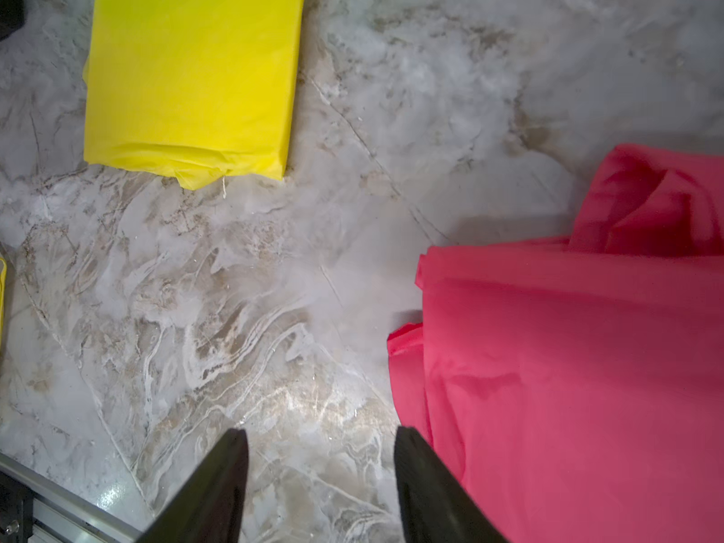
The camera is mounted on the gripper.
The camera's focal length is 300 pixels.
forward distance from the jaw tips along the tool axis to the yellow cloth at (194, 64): 22 cm
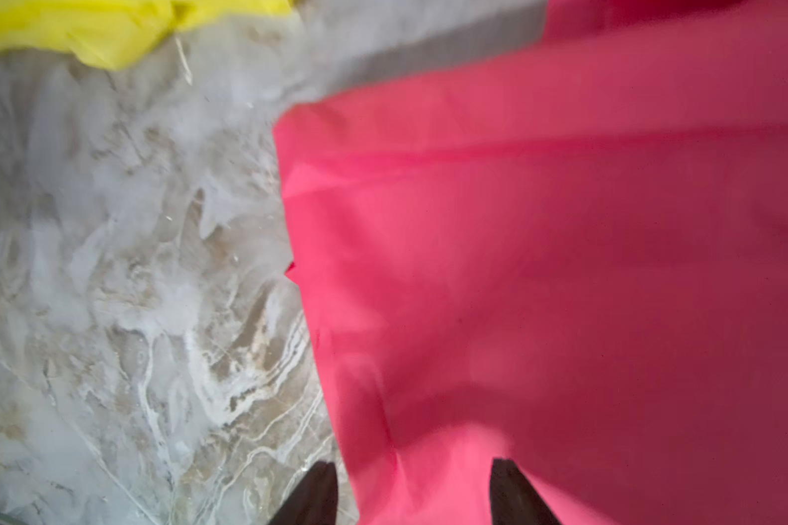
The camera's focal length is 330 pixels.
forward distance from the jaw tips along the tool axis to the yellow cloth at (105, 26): 9 cm
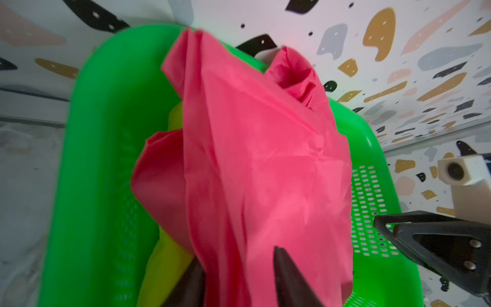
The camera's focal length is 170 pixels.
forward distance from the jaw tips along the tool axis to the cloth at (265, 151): 3 cm
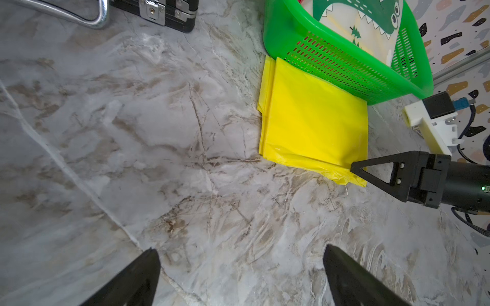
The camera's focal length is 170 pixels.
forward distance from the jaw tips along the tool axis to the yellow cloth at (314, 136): 20 cm
